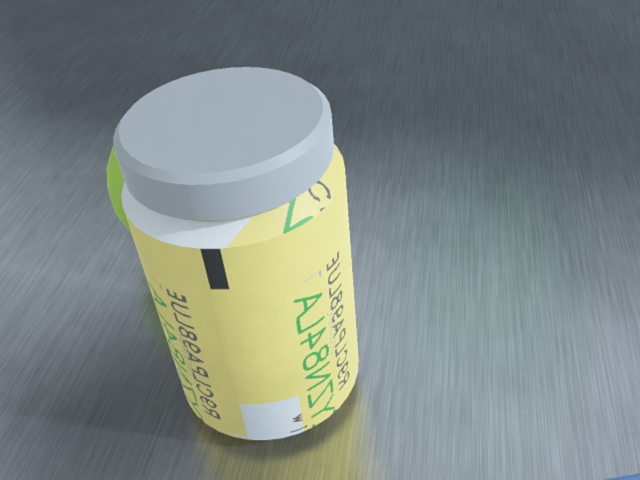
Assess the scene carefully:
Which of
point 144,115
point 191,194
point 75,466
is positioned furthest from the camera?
point 75,466

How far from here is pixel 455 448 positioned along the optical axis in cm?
22.9

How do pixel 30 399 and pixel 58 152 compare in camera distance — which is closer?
pixel 30 399

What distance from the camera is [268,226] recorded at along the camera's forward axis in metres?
0.178

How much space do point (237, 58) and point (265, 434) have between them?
302mm

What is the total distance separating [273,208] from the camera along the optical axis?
17.6 cm

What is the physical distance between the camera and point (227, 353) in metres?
0.203

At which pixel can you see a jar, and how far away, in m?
(245, 245), 0.176 m

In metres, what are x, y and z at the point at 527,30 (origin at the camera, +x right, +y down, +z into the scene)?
(0.137, -0.138, 0.461)

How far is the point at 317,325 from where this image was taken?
206 millimetres

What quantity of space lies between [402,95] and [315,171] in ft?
0.797

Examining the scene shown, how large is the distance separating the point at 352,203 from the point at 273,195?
0.533 feet

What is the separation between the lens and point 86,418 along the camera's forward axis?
25.0 centimetres

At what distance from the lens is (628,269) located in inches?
11.21

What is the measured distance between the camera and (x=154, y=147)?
0.178 metres

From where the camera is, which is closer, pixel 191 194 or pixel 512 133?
pixel 191 194

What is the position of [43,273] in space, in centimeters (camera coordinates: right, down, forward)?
(-12.4, 1.5, 31.3)

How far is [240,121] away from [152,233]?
3.7cm
